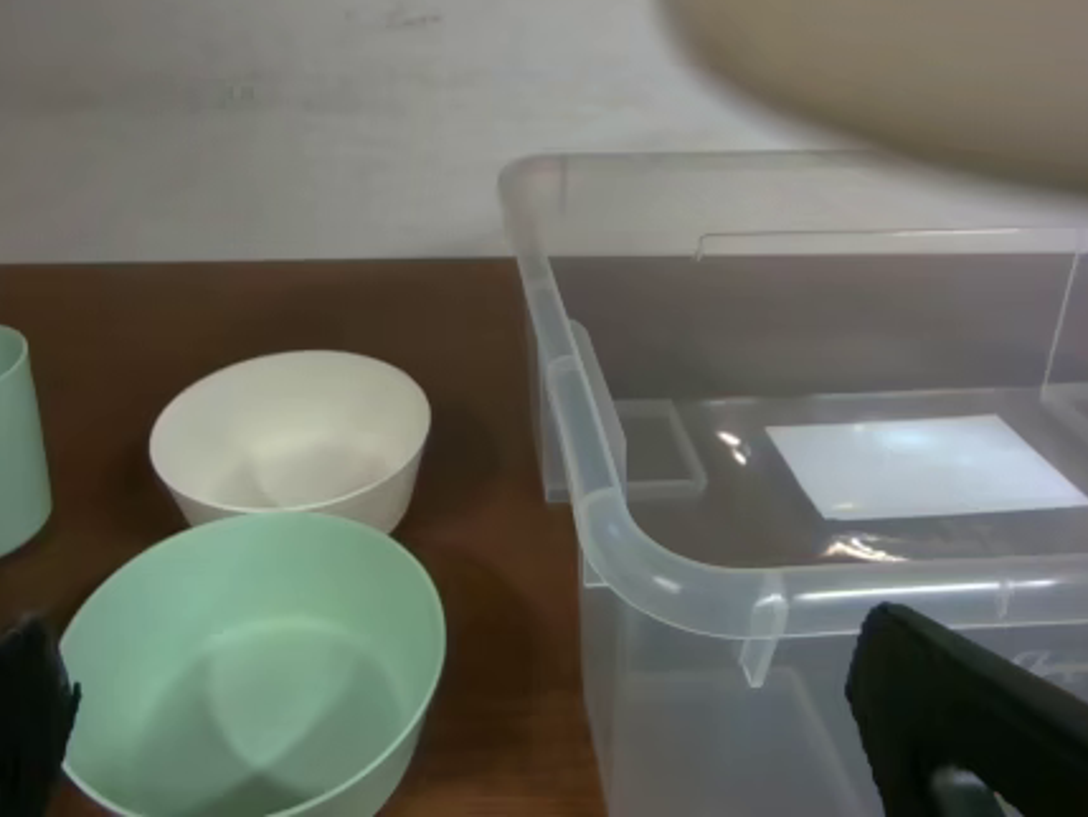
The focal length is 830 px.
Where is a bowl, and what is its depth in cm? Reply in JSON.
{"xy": [295, 435], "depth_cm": 40.4}
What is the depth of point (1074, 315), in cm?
42.5
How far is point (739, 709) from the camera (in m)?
0.181
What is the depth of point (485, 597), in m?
0.331
